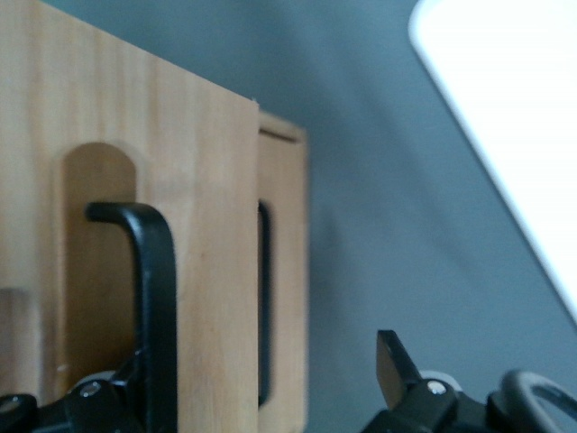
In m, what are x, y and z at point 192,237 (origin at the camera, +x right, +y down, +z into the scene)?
(-0.050, 0.010, 0.175)

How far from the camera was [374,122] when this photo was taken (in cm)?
35.6

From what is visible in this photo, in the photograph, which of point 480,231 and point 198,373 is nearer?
point 198,373

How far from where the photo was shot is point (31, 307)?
0.125 metres

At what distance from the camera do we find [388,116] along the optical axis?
34.9 centimetres

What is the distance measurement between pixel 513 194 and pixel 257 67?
0.311 m

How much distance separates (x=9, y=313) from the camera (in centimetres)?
12.2

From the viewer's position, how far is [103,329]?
14.4cm

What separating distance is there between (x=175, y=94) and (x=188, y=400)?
0.149 metres

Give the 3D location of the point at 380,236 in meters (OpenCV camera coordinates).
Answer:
(0.090, 0.020, 0.357)

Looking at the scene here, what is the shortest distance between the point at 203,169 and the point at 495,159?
0.255m

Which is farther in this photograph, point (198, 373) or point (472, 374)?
point (472, 374)

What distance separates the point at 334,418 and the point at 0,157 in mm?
393

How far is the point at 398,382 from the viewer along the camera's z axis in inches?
4.23

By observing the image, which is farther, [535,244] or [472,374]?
[472,374]

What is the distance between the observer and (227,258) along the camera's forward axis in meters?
0.193

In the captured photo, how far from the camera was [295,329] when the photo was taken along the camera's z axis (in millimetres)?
366

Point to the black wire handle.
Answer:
(155, 290)
